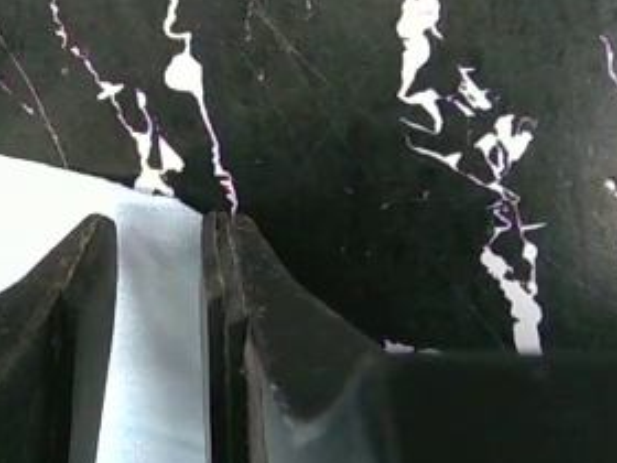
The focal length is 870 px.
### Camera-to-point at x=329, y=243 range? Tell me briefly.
14.9 cm from the camera.

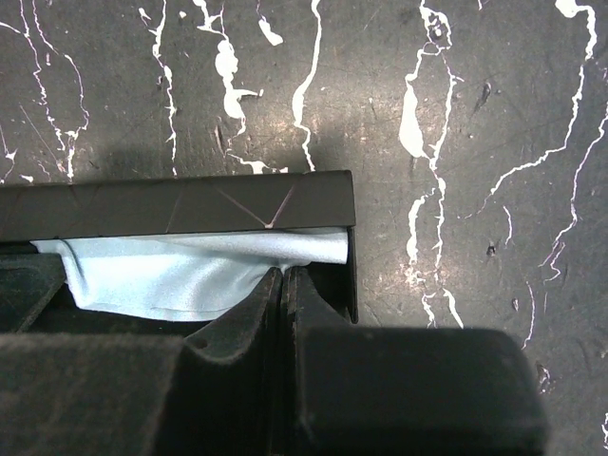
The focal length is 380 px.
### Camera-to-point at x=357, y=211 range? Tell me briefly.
15.1 cm from the camera.

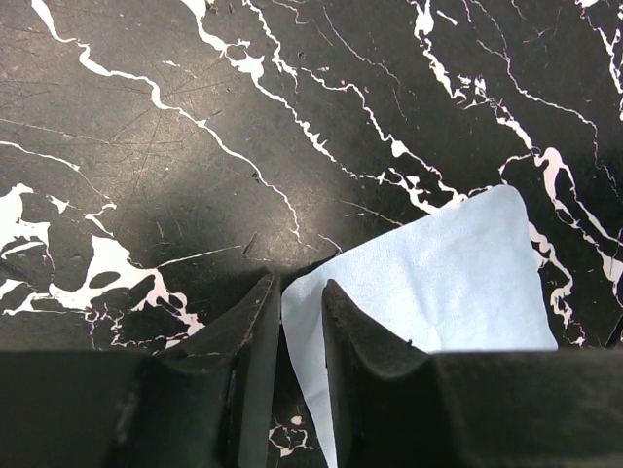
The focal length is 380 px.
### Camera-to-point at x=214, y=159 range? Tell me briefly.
14.1 cm from the camera.

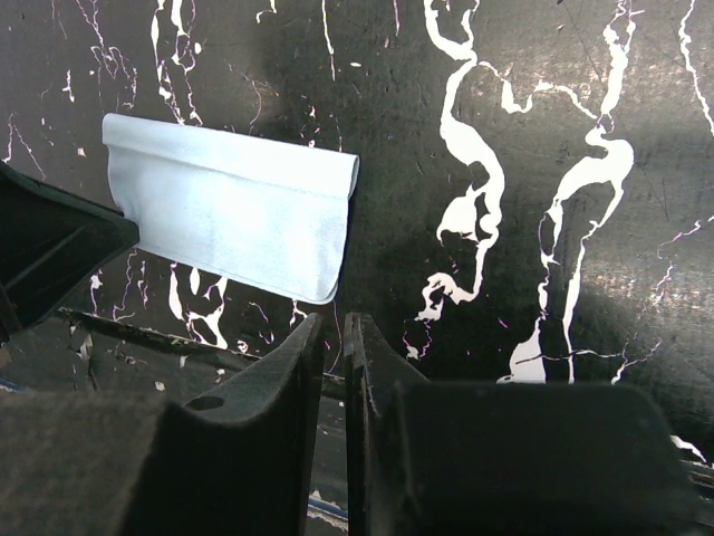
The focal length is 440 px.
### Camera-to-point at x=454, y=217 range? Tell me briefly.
16.8 cm from the camera.

